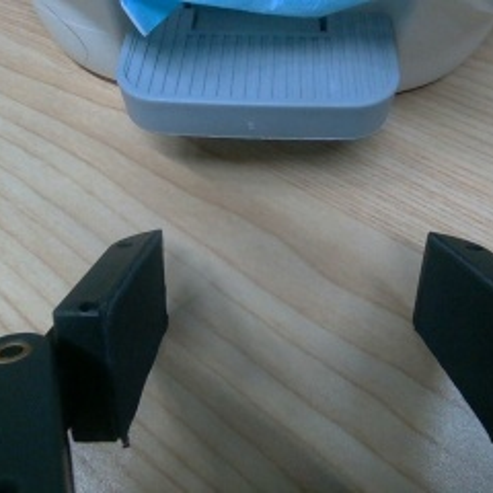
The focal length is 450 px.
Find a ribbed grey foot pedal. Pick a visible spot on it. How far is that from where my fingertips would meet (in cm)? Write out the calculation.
Where the fingertips would meet: pixel (283, 272), depth: about 11.2 cm
Ribbed grey foot pedal: pixel (231, 74), depth: about 10.7 cm
Forward = object depth - fingertip depth = 10.7 - 11.2 = -0.5 cm
Right of the fingertips: about -1.3 cm
Down from the fingertips: about -4.7 cm
Distance = sqrt(forward^2 + right^2 + down^2) = sqrt((-0.5)^2 + (-1.3)^2 + (-4.7)^2) = 4.9 cm
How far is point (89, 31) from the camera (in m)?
0.127
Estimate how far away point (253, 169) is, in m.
0.130
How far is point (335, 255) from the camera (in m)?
0.116
